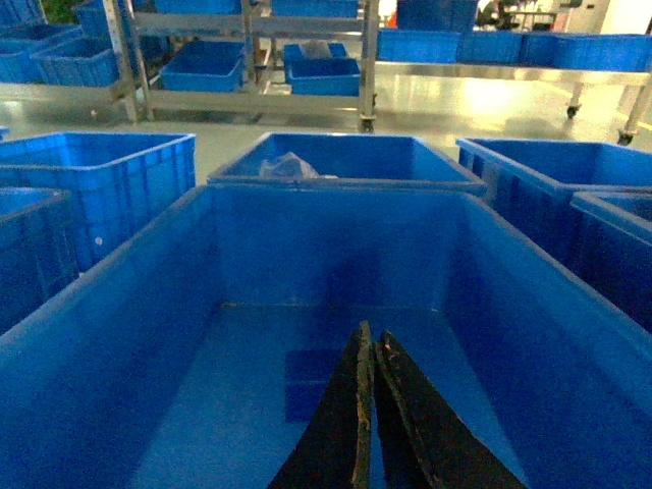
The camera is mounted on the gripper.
Along the camera's viewing axis, point 611,236 is four hundred seventeen millimetres out.
Relative to the camera, point 75,194 sits at a depth of five hundred sixty-five millimetres.
The direct distance between point 188,374 and point 75,194 works out to three hundred thirty-two millimetres.
Point 253,387 and point 21,389 sit about two hundred twenty-seven millimetres from each other.
Between point 359,379 and point 160,279, the lens is nearest to point 359,379.
The real-world distance between point 611,236 and point 160,279 is approximately four hundred thirty-six millimetres.
